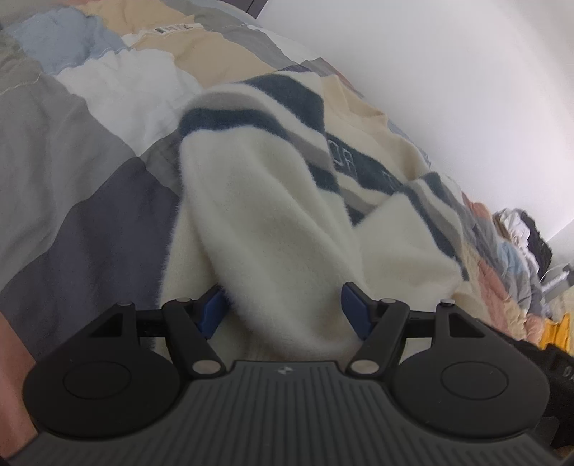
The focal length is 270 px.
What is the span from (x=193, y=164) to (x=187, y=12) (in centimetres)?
54.2

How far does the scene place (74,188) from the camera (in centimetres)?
14.3

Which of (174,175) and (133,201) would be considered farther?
(174,175)

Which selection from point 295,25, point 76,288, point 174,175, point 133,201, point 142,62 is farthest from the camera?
point 295,25

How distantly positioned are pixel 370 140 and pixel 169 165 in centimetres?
36.5

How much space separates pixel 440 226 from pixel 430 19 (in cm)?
102.6

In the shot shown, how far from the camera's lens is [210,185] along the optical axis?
0.510ft

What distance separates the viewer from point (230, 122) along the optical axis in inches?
8.10

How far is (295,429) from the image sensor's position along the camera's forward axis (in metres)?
0.041

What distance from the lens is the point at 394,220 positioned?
0.283m

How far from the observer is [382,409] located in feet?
0.146

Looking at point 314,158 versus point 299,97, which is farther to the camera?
point 299,97

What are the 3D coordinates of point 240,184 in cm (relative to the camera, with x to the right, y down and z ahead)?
(-2.8, -2.4, 15.4)

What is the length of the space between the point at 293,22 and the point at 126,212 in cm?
121.8

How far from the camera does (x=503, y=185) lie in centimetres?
104.7

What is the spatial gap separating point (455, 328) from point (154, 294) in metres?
0.155

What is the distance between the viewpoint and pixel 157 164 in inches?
7.62

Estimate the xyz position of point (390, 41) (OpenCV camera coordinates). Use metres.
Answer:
(0.436, -0.783, 0.884)

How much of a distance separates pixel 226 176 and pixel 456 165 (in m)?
1.307

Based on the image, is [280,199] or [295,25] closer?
[280,199]

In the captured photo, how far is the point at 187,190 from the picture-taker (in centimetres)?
16.7

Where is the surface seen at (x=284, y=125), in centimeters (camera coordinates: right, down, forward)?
(-0.3, -9.7, 25.0)

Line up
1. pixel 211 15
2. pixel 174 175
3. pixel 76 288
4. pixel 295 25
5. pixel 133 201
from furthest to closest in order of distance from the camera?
pixel 295 25
pixel 211 15
pixel 174 175
pixel 133 201
pixel 76 288
